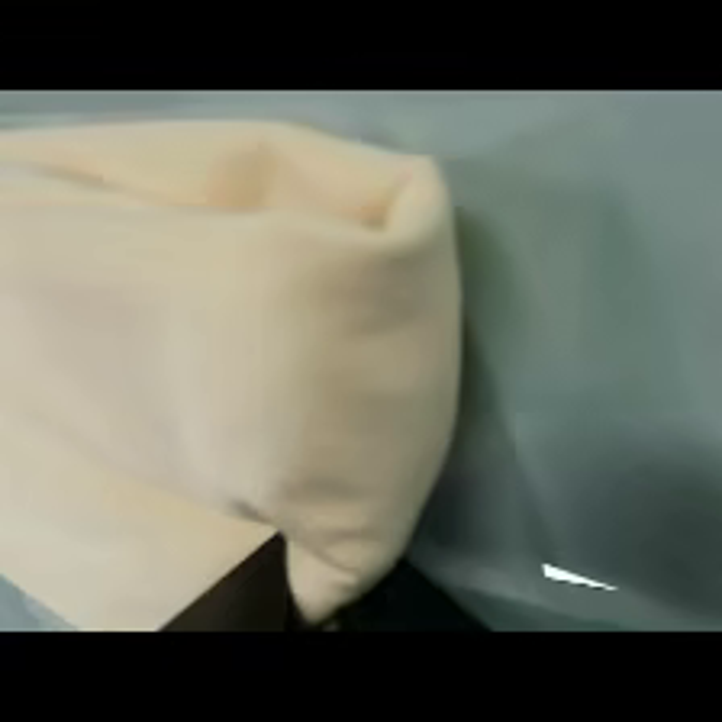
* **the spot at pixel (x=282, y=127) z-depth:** 0.127 metres
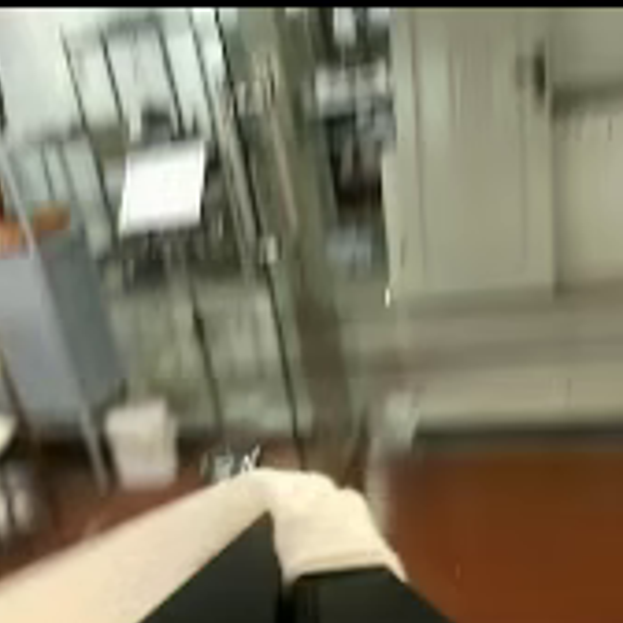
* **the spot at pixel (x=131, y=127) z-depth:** 2.876 metres
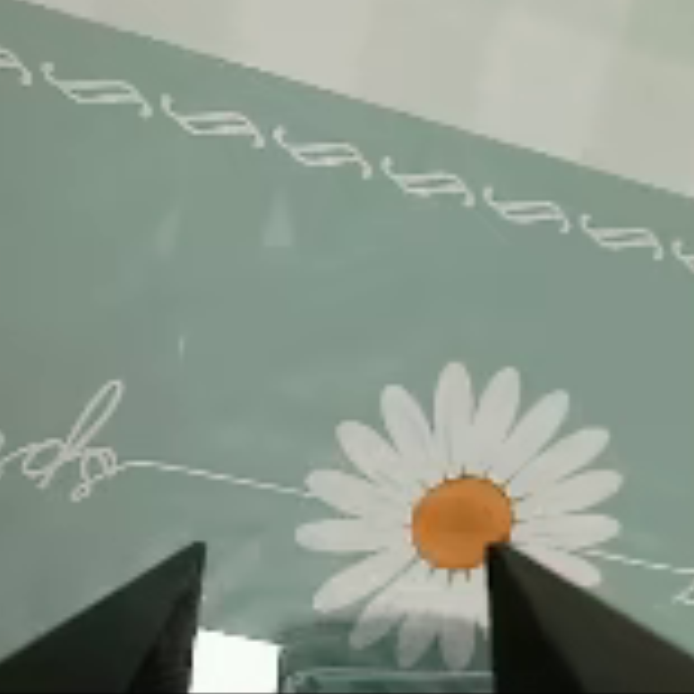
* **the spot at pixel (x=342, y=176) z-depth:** 0.332 metres
